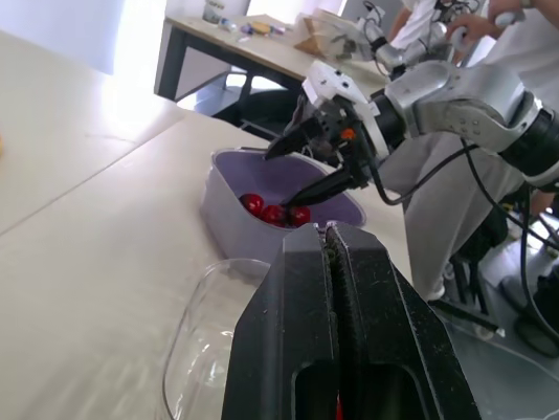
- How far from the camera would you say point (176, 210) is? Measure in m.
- Approximately 0.457m.
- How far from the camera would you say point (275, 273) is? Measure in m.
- Approximately 0.073m.
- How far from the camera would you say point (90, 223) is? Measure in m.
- Approximately 0.394m.
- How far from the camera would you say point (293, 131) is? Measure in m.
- Approximately 0.416m.
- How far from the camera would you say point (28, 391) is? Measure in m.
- Approximately 0.251m.
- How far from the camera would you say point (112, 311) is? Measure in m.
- Approximately 0.319m.
